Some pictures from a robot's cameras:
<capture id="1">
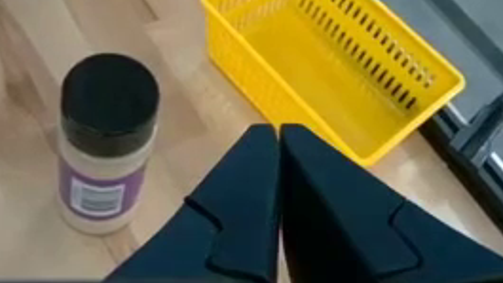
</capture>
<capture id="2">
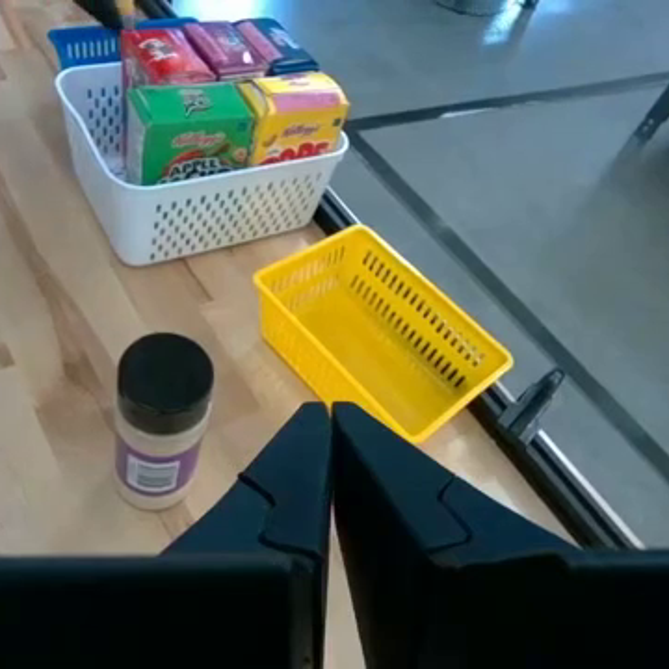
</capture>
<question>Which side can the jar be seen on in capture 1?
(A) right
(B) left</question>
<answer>B</answer>
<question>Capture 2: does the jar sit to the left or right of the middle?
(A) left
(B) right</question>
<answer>A</answer>
